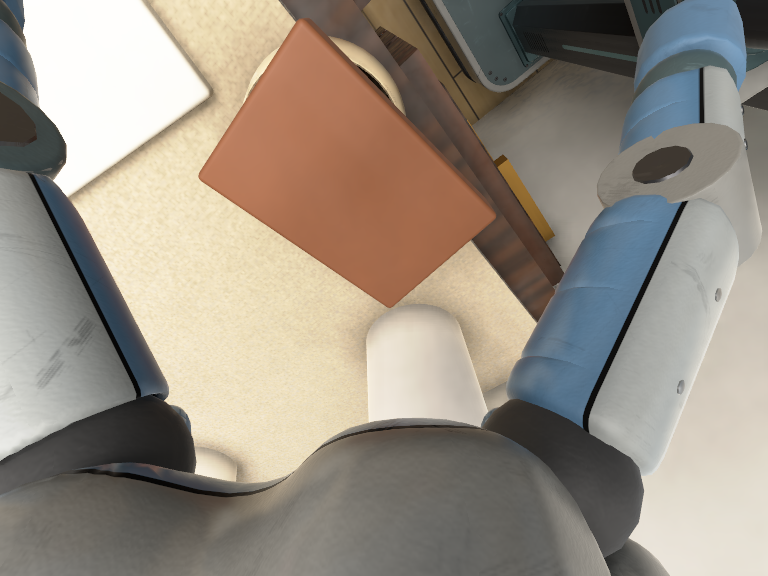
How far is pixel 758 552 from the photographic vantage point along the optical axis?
287 mm

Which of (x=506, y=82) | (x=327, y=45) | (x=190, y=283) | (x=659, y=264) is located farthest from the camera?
(x=506, y=82)

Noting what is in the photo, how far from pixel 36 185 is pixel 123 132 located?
0.994 feet

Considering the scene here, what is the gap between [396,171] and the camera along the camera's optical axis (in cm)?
25.1

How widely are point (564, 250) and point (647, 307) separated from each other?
0.611 metres

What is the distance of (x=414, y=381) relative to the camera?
342 millimetres

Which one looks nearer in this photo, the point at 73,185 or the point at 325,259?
the point at 325,259

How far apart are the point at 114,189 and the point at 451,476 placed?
39.8 cm

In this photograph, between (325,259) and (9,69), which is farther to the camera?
(325,259)

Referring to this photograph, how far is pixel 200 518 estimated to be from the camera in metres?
0.039

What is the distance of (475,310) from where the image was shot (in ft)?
1.445

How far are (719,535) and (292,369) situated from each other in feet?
1.463

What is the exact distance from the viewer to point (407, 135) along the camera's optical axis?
23.7 centimetres

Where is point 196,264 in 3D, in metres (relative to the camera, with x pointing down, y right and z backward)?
(-0.024, -0.193, -0.379)

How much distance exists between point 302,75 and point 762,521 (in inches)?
18.65

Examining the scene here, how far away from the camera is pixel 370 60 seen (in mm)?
262

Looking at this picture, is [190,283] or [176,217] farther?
[190,283]

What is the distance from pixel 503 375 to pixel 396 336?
209mm

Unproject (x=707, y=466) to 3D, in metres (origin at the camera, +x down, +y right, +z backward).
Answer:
(0.162, 0.294, -0.335)

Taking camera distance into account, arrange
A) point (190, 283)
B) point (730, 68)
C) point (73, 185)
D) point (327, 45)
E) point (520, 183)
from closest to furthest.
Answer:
1. point (730, 68)
2. point (327, 45)
3. point (73, 185)
4. point (190, 283)
5. point (520, 183)

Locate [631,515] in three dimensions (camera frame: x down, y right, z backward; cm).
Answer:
(2.8, 3.1, -4.6)

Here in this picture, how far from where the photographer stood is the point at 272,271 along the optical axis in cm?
39.0

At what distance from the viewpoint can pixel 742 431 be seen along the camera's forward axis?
0.334 metres
